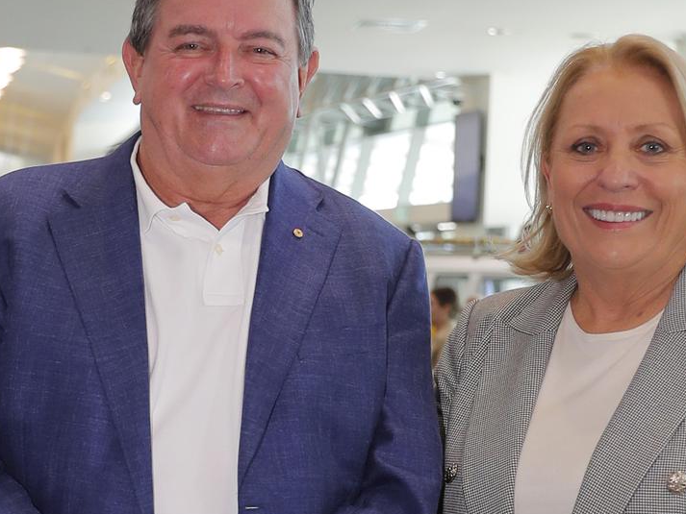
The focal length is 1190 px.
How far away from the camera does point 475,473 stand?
197 cm

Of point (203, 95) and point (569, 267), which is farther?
point (569, 267)

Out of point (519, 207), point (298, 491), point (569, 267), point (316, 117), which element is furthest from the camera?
point (316, 117)

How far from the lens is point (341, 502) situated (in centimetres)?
189

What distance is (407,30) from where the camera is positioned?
1331cm

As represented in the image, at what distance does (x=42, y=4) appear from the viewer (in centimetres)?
1237

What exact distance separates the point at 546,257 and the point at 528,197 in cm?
18

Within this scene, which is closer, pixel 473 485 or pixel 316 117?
pixel 473 485

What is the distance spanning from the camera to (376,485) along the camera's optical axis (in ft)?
6.18

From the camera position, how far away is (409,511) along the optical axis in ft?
6.09

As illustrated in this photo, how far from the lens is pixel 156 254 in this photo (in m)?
1.95

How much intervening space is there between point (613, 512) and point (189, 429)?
26.1 inches

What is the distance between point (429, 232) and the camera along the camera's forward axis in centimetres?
1827

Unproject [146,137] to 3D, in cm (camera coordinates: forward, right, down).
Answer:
(196, -32, -19)

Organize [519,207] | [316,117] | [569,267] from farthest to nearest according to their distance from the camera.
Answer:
1. [316,117]
2. [519,207]
3. [569,267]

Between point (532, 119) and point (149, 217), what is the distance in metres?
0.74

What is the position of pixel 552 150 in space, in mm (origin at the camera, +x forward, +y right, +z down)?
(2074, 368, -187)

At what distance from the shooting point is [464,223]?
17.0 metres

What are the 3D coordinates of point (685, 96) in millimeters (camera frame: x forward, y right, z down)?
(1893, 550, -258)

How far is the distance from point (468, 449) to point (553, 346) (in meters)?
0.24

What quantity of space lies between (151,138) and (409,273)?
1.58ft

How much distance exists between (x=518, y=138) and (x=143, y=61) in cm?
1499

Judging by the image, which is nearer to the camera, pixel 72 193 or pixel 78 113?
pixel 72 193
